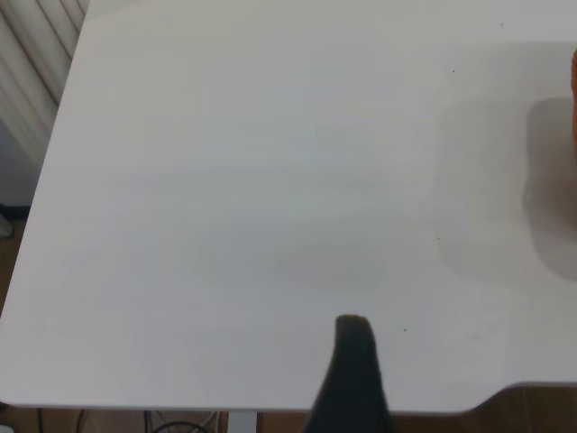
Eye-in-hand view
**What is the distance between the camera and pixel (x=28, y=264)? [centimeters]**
approx. 52.7cm

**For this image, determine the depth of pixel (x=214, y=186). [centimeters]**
approx. 55.5cm

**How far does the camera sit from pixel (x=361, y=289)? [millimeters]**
approx. 495mm

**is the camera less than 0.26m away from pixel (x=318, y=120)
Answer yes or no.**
no

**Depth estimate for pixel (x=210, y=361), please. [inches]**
approx. 18.6in

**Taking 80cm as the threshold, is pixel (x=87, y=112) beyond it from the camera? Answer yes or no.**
no

